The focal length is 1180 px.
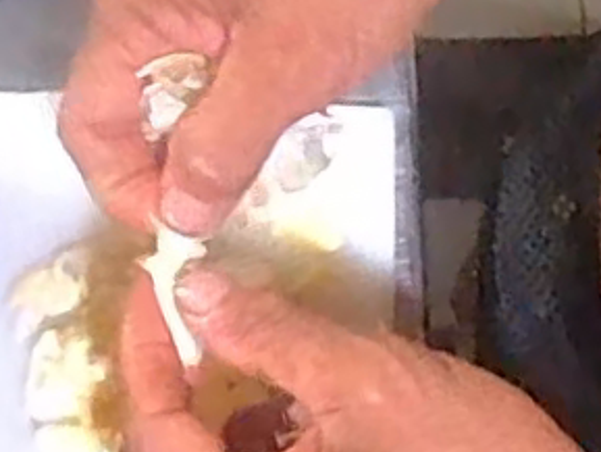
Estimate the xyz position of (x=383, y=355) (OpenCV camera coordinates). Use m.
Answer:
(0.020, 0.030, 0.283)

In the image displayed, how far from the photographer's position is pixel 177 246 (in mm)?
319

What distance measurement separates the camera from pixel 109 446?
0.370 m

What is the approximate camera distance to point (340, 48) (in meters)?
0.295

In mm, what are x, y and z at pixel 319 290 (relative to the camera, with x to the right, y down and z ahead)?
(6, 21, 396)

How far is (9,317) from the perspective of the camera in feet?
1.294

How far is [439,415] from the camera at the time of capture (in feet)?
0.912

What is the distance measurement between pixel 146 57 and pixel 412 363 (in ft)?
0.342

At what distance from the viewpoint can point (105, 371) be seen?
0.374m

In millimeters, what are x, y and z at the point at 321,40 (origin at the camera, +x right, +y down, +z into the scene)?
(5, -46, 291)

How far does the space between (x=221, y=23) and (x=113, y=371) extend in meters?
0.126

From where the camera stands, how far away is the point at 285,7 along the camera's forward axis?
0.290 m

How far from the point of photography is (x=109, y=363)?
0.375 meters

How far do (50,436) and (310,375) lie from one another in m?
0.119

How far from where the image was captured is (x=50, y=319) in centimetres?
39.2
